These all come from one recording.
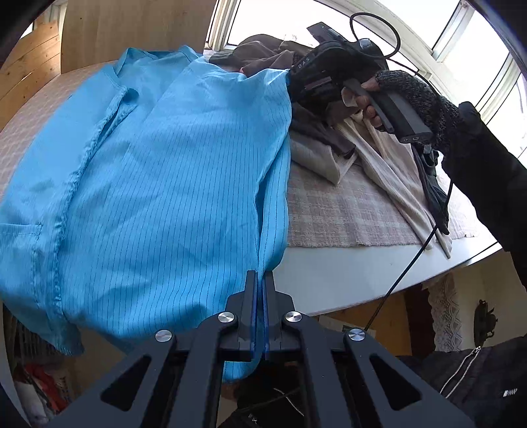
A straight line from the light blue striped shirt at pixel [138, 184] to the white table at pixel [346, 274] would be 25.0 cm long.
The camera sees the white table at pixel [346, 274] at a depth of 21.8 cm.
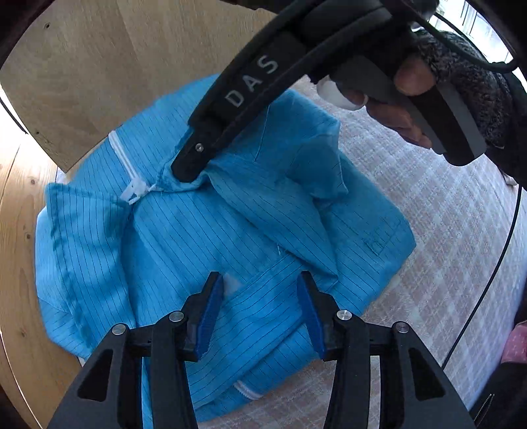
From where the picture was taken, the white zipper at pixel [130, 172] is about 12.8 cm away.
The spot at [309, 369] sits 10.7 cm from the camera.
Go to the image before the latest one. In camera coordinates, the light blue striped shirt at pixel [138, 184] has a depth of 18.2 cm.
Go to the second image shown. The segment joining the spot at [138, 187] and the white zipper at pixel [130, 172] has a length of 1.9 cm.
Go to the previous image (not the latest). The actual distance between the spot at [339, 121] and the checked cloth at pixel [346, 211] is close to 17.7 cm.
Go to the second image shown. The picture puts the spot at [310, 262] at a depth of 11.0 cm.
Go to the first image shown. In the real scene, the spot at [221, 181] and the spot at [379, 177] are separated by 27.7 cm, point to point.
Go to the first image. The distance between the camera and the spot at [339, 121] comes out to 31.5 cm.
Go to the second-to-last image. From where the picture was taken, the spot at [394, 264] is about 25.1 cm away.
